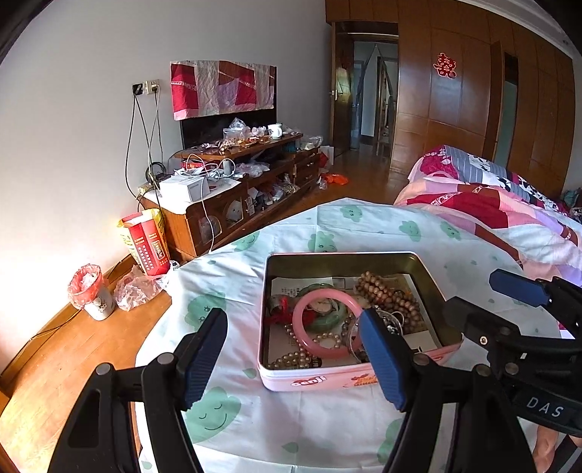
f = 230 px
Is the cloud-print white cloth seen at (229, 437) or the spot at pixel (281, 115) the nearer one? cloud-print white cloth seen at (229, 437)
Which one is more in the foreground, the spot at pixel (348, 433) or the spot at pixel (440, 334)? spot at pixel (348, 433)
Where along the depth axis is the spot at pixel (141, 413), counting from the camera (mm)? 144
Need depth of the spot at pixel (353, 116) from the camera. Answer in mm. 3566
